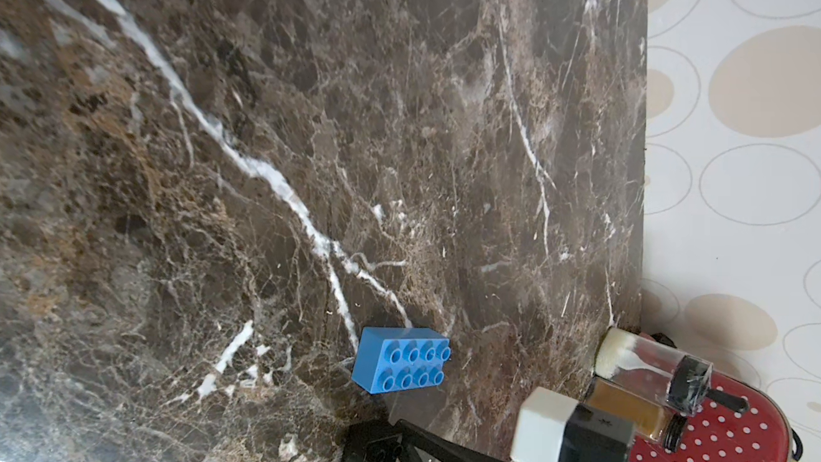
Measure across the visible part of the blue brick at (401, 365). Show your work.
Physical span ~ 3.4 cm
Opposite edges: (401, 328), (401, 389)
Span in the image = 389 - 328 = 61 px
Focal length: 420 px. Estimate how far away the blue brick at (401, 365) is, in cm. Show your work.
Depth = focal length * physical span / span in the image = 420 * 3.4 / 61 = 23.4 cm
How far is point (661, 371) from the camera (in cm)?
50.0
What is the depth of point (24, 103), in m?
0.13
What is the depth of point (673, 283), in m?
0.62
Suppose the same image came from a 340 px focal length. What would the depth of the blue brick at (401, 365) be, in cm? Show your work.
Depth = focal length * physical span / span in the image = 340 * 3.4 / 61 = 19.0 cm
